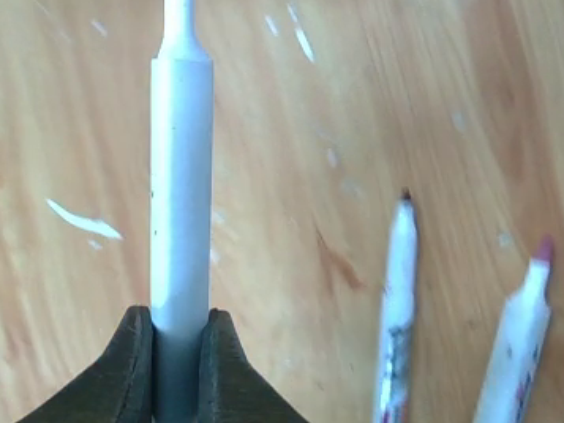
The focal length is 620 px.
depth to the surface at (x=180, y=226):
11.7 cm
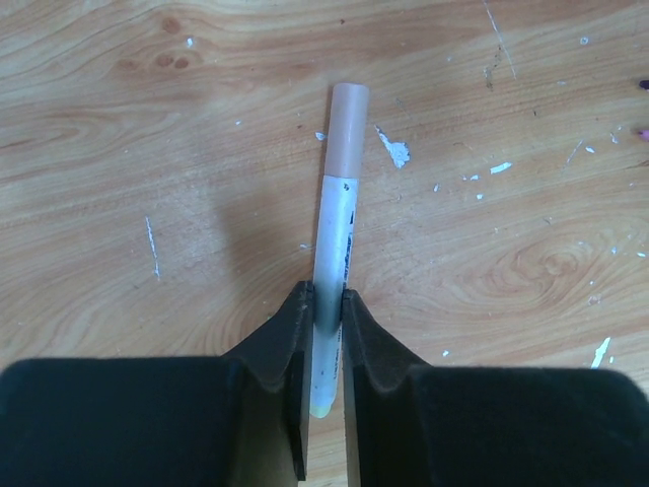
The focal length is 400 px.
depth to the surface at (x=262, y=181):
14.0 cm
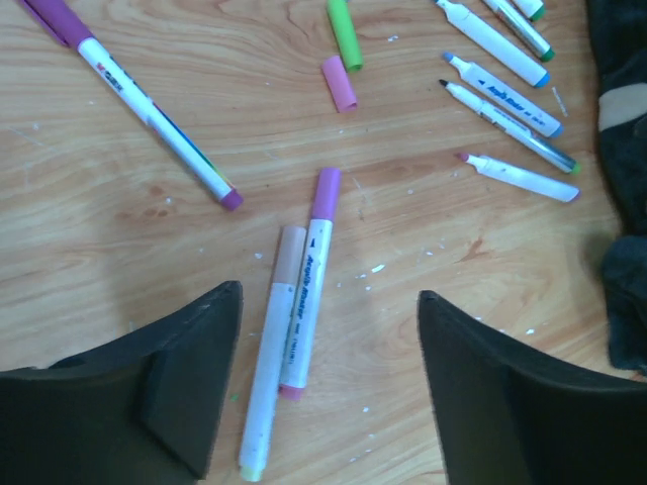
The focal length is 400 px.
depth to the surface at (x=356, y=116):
23.9 cm
